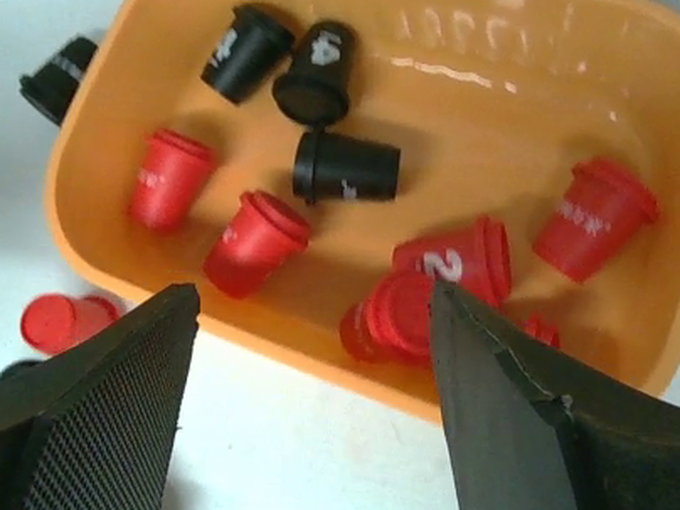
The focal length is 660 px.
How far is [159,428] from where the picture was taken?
0.119m

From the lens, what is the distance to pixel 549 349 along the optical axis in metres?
0.105

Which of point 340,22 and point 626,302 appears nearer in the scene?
point 626,302

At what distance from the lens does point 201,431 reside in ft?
0.963

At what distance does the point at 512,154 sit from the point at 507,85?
0.106ft

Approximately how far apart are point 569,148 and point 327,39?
117mm

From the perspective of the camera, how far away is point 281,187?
310mm

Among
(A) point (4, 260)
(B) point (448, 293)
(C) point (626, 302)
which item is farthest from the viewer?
(A) point (4, 260)

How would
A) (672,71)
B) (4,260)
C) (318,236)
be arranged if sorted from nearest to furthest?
(672,71), (318,236), (4,260)

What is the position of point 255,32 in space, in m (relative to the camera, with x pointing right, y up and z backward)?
(-0.039, 0.103, -0.301)

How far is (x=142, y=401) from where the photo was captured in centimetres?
10.8

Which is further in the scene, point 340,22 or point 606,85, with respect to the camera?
point 340,22

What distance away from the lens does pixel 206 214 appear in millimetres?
314

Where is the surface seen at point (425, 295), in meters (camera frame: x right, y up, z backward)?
(0.032, -0.015, -0.250)

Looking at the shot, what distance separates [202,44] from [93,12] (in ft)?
0.305

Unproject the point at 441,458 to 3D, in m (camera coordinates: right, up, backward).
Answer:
(0.041, -0.082, -0.271)

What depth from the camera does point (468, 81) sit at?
30.3 centimetres

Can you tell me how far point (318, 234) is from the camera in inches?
11.85

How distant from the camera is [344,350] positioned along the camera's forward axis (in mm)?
277

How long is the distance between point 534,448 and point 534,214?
216mm

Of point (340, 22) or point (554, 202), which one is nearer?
point (554, 202)

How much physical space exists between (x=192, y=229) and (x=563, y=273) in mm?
167

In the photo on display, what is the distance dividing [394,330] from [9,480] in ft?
0.602
